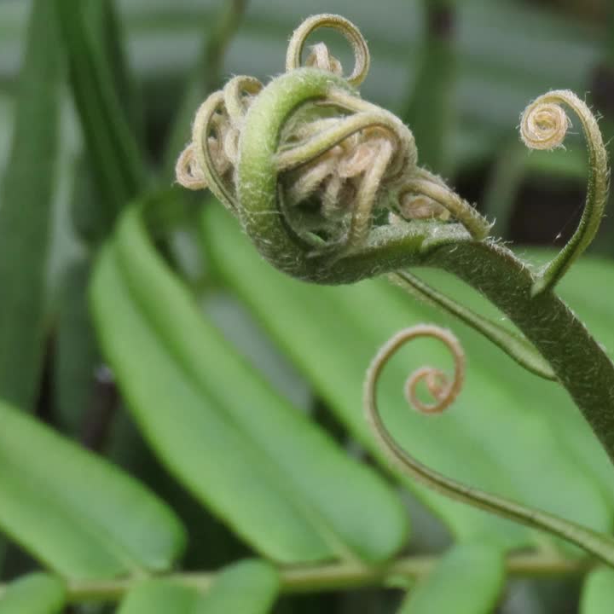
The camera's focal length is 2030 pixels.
**Question:** Looking at this photo, what's the depth of the spiral curl at (320, 154)? I need it in centimetres. Number only.
**Answer:** 18.8

**Question:** Camera-to-green leaflet at (443, 439) range? I need it in centimetres. Number only.
**Answer:** 29.9

**Question:** Is the curled leaf tip at (470, 495) less than 40 cm from the camera? Answer yes or no.
**Answer:** yes

**Question:** Which is at a greater distance from the camera, the hairy stalk at (342, 234) or point (4, 380)?
**Answer:** point (4, 380)

**Question:** Please report the distance between the lens and point (436, 71). I need it in centimetres. Number only.
**Answer:** 38.7

**Question:** does the camera sit more than 22 cm from point (4, 365)
Answer yes or no.
**Answer:** yes

**Question:** How far from the camera would you say point (424, 112) is? I need it in centimetres. Number only.
**Answer:** 38.0

